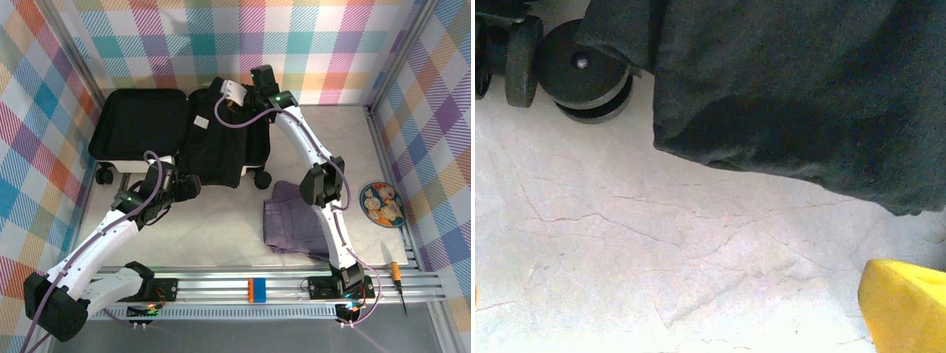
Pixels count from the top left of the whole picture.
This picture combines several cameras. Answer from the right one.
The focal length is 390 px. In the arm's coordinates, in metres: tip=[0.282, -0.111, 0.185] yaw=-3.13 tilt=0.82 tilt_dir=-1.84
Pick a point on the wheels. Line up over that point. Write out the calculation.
Wheels: at (492, 56)
Going straight down, the gripper lands at: (590, 271)
Gap right in the image ≈ -0.068 m
Gap up in the image ≈ 0.118 m
Image right, in the arm's axes = (cos(yaw), sin(yaw)) = (cos(-3.13), sin(-3.13)) = (-1.000, -0.012)
Image up, in the arm's axes = (-sin(yaw), cos(yaw)) = (0.012, -1.000)
Move = gap right · image right + gap up · image up = -0.068 · (-1.000, -0.012) + 0.118 · (0.012, -1.000) = (0.069, -0.117) m
Target = tip + move = (0.282, -0.111) + (0.069, -0.117) = (0.351, -0.228) m
Distance to move = √(0.069² + (-0.117)²) = 0.136 m
Lined up before the move (within 0.02 m)? 0.136 ≥ 0.02, so no
